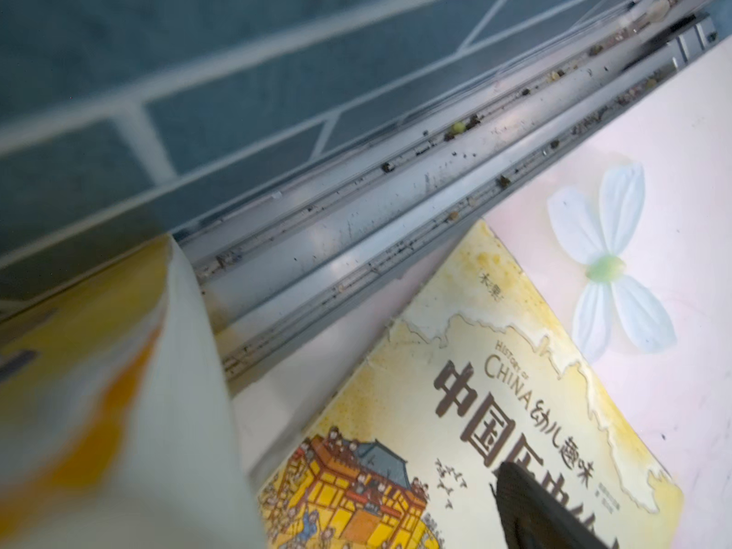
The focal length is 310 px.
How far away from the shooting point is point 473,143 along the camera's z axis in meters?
0.212

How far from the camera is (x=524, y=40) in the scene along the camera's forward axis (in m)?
0.185

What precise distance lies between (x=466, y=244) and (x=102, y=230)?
0.442 feet

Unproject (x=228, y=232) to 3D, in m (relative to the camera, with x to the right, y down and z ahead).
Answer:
(-0.067, -0.018, 0.149)

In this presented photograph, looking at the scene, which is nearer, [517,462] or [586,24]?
[517,462]

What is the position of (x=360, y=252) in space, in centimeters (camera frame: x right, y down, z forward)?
(-0.3, -1.1, 17.4)

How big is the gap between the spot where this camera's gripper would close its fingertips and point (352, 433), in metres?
0.020

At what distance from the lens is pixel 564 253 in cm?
16.1

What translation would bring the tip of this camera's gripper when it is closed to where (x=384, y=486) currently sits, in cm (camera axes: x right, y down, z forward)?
(0.9, 1.7, 2.1)

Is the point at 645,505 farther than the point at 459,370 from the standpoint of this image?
Yes

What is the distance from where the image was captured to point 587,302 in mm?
163

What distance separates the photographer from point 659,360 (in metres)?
0.180

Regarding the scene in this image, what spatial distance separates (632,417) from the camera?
0.167 meters

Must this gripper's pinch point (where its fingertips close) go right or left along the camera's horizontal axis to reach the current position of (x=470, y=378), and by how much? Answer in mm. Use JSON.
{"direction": "right", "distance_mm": 47}

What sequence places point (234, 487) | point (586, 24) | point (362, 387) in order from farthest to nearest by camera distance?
point (586, 24) → point (362, 387) → point (234, 487)

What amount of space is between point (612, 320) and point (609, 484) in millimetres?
80

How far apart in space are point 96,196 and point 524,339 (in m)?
0.167

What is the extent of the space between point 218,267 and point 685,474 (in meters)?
0.288

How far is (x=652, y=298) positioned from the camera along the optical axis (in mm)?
184

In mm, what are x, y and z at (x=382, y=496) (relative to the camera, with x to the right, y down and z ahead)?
(6, 78, 110)

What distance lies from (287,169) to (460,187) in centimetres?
11.2

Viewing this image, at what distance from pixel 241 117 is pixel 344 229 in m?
0.086

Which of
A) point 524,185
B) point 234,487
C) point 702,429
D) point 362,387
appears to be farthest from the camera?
point 702,429

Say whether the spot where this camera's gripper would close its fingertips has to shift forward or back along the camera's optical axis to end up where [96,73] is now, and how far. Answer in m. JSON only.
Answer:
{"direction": "back", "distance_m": 0.033}

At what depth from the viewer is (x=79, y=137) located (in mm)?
65

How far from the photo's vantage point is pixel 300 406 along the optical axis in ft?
0.344
